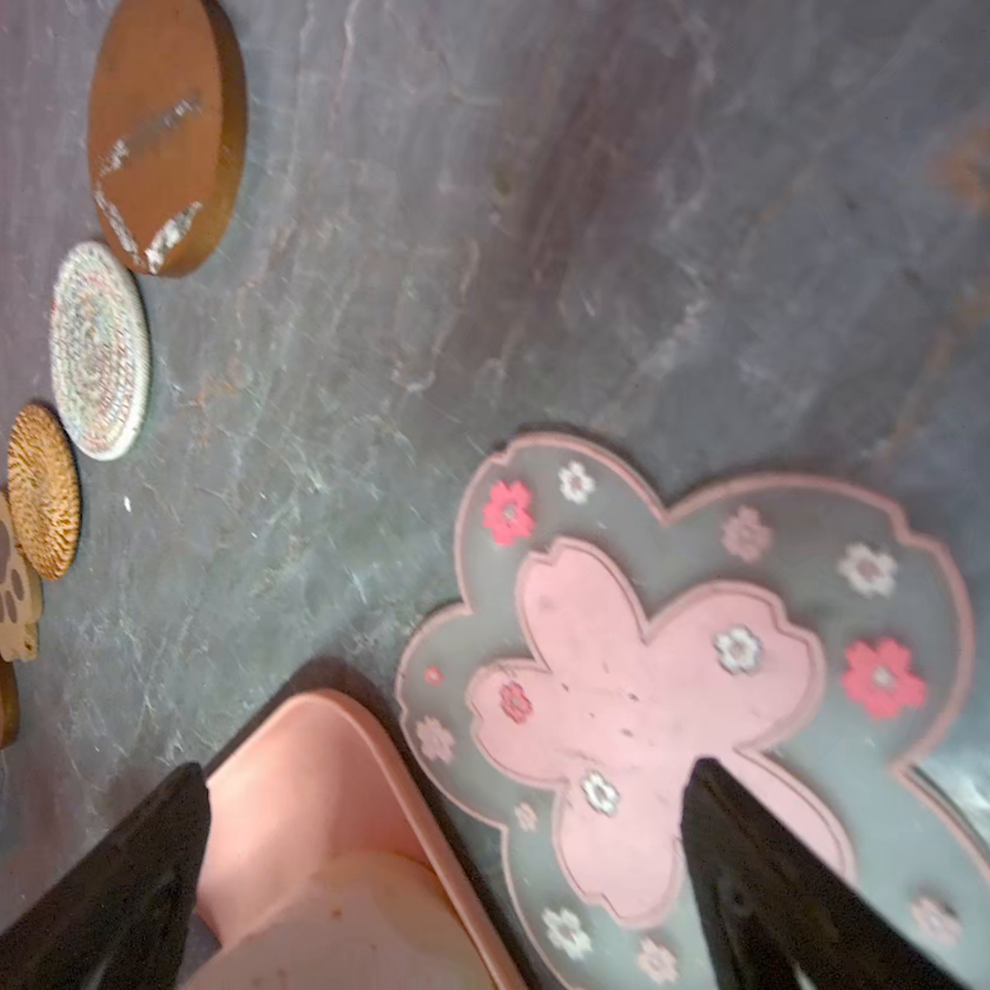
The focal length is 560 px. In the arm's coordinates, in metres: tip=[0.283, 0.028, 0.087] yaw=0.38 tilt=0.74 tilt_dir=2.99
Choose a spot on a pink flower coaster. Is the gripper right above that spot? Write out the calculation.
Pink flower coaster: pixel (643, 685)
Where the gripper would land: (601, 648)
Error right in the picture ≈ 0.011 m
Error up in the picture ≈ -0.007 m
Picture right, in the arm's axes = (cos(yaw), sin(yaw)) = (cos(0.38), sin(0.38)) = (0.929, 0.371)
Picture up, in the arm's axes = (-sin(yaw), cos(yaw)) = (-0.371, 0.929)
Move = error right · picture right + error up · picture up = 0.011 · (0.929, 0.371) + (-0.007) · (-0.371, 0.929) = (0.013, -0.002) m
Goal = tip + move = (0.283, 0.028) + (0.013, -0.002) = (0.296, 0.026) m
Length of the move = √(0.013² + (-0.002)²) = 0.013 m
Lined up (within 0.02 m)? 0.013 < 0.02, so yes
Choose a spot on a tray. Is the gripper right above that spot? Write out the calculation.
Tray: pixel (290, 772)
Where the gripper would land: (601, 648)
Error right in the picture ≈ -0.131 m
Error up in the picture ≈ -0.081 m
Picture right, in the arm's axes = (cos(yaw), sin(yaw)) = (cos(0.38), sin(0.38)) = (0.929, 0.371)
Picture up, in the arm's axes = (-sin(yaw), cos(yaw)) = (-0.371, 0.929)
Move = error right · picture right + error up · picture up = -0.131 · (0.929, 0.371) + (-0.081) · (-0.371, 0.929) = (-0.092, -0.124) m
Goal = tip + move = (0.283, 0.028) + (-0.092, -0.124) = (0.191, -0.096) m
Length of the move = √((-0.092)² + (-0.124)²) = 0.154 m
Lined up (within 0.02 m)? 0.154 ≥ 0.02, so no
